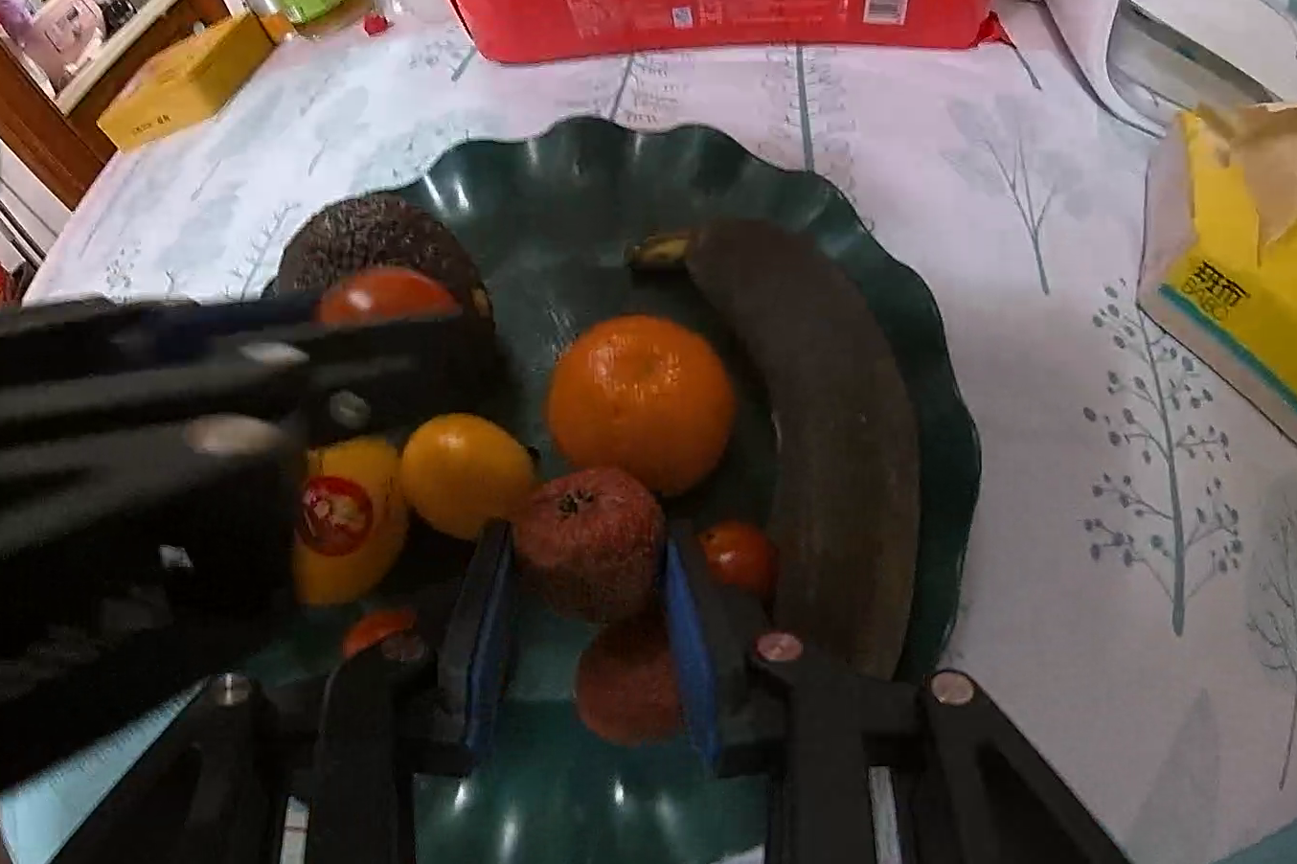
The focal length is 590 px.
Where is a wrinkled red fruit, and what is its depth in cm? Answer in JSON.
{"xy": [593, 530], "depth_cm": 10.3}
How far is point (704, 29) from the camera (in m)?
0.238
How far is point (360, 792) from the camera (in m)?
0.050
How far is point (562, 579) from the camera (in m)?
0.103
